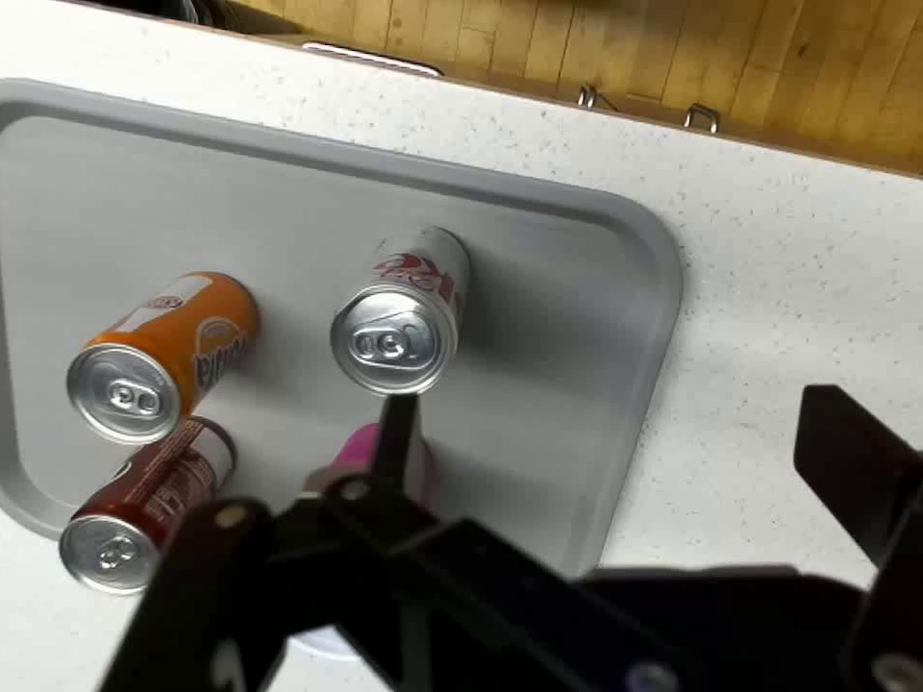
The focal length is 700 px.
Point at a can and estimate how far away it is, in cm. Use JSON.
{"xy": [152, 363], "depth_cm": 32.3}
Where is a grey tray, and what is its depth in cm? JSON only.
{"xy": [110, 193], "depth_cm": 39.7}
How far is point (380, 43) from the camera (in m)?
1.166
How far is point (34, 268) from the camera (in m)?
0.418
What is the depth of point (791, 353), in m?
0.409
